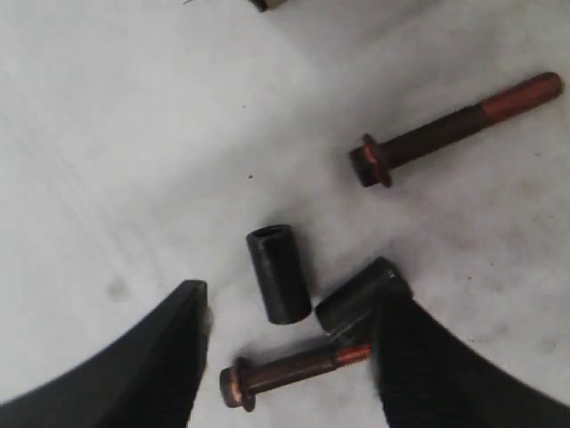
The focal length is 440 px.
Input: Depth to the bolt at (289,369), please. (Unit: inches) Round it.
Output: Roughly 7 in
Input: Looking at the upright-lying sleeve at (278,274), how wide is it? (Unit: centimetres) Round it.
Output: Roughly 2 cm
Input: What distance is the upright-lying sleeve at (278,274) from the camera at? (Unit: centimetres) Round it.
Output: Roughly 16 cm
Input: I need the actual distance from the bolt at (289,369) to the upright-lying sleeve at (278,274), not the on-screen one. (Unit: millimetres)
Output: Roughly 43 mm
